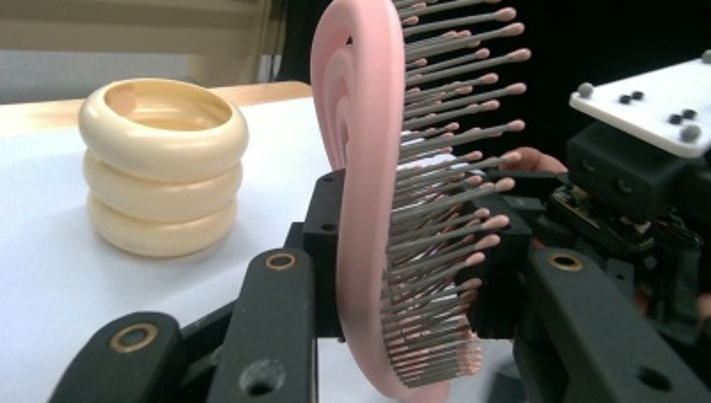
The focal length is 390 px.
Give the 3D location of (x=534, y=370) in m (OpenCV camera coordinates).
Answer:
(0.035, 0.033, 0.076)

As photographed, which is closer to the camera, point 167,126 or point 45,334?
point 45,334

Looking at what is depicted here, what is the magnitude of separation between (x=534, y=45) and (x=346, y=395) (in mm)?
1112

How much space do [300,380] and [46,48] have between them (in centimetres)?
167.1

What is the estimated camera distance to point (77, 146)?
13.83 inches

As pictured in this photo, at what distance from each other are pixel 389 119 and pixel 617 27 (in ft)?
3.846

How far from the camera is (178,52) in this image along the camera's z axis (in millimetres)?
1573

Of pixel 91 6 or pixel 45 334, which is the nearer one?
pixel 45 334

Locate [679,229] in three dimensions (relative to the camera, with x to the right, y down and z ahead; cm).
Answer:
(14.1, 1.2, 16.4)

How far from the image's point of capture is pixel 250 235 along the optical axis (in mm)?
322

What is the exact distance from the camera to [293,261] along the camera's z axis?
75 mm

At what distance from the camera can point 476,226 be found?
8.3 cm

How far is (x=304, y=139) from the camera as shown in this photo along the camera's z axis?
48.4 centimetres

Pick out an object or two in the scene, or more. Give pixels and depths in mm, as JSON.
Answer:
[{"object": "cup", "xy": [164, 165], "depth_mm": 229}]

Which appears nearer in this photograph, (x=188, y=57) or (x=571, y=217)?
(x=571, y=217)

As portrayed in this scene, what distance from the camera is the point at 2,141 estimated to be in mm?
330

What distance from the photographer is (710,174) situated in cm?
14.2

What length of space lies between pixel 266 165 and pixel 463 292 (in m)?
0.353
